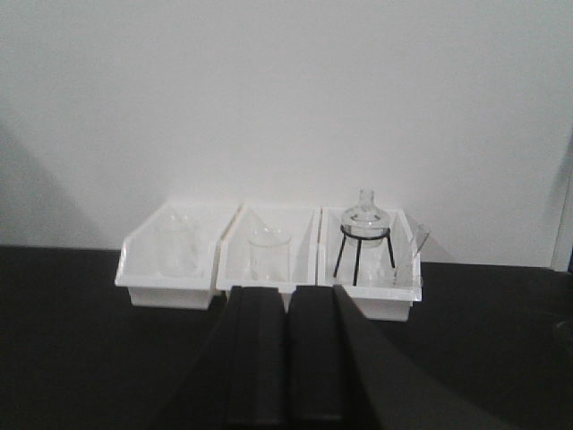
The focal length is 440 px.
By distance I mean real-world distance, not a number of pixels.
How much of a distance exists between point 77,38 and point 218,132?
0.302 m

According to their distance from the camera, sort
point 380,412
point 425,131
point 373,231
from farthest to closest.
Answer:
point 425,131, point 373,231, point 380,412

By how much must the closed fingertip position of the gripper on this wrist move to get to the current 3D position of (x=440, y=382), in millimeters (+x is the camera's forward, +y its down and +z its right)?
(451, 203, 198)

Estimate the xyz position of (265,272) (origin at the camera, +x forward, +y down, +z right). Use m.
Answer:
(0.752, 0.123, -0.034)

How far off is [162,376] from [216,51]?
0.540m

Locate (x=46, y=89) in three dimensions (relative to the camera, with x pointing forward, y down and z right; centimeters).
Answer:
(84.8, -21.2, -45.5)

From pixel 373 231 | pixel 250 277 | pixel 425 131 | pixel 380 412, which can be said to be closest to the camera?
pixel 380 412

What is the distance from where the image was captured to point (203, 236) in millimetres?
865

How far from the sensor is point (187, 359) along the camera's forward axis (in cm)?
61.0

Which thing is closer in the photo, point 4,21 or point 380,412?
point 380,412

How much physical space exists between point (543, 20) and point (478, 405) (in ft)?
1.973

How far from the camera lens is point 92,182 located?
899 millimetres

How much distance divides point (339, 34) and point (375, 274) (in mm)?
415

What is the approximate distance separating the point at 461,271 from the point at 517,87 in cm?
34.5

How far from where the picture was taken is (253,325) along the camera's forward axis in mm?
97

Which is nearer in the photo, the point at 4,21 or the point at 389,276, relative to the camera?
the point at 389,276

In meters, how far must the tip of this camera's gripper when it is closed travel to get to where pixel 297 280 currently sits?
0.634

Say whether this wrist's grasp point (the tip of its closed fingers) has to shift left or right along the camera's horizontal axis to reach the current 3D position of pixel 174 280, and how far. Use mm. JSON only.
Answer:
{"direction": "left", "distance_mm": 173}

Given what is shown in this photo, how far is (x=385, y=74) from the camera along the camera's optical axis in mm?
776

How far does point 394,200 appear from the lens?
2.786 ft

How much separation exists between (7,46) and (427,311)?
890 mm

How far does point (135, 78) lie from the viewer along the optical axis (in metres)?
0.822

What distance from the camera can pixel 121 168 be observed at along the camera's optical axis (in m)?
0.883

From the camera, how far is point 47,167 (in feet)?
2.947

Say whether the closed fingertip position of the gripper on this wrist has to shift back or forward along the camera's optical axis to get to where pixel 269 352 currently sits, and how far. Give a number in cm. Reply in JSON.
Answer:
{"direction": "back", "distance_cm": 3.2}

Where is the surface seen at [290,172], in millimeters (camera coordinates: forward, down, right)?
(851, -54, 9)

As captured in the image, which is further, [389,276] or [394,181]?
[394,181]
